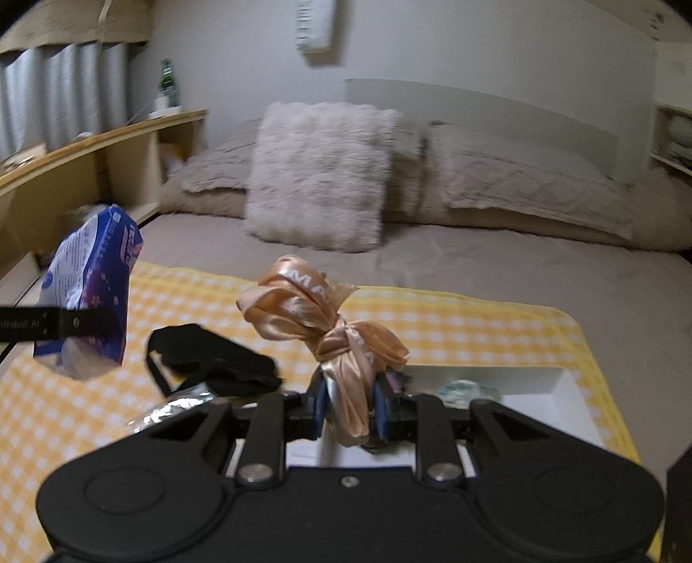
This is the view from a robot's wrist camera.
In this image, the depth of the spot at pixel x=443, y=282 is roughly 626 millimeters.
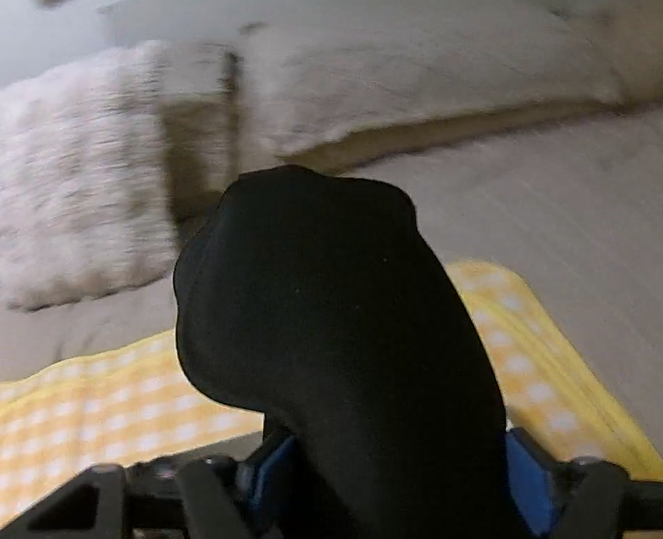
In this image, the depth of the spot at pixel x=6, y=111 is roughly 700 millimeters.
